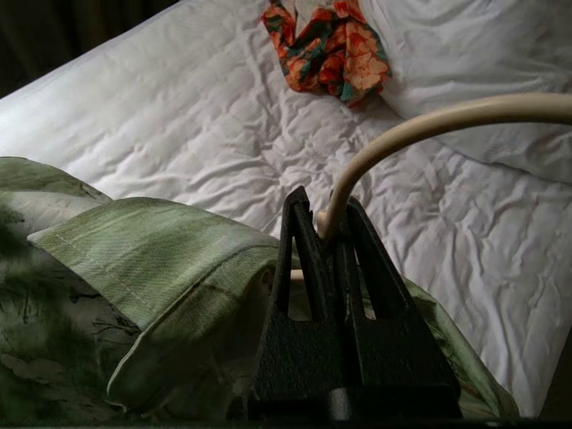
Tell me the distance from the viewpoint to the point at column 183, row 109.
Estimated at 33.0 inches.
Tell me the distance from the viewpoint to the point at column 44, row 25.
Estimated at 63.2 inches.
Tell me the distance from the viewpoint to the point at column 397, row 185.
Estimated at 32.8 inches.
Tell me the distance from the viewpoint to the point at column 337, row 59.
Estimated at 34.1 inches.
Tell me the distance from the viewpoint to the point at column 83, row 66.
Estimated at 33.2 inches.
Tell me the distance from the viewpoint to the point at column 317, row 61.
Estimated at 34.4 inches.
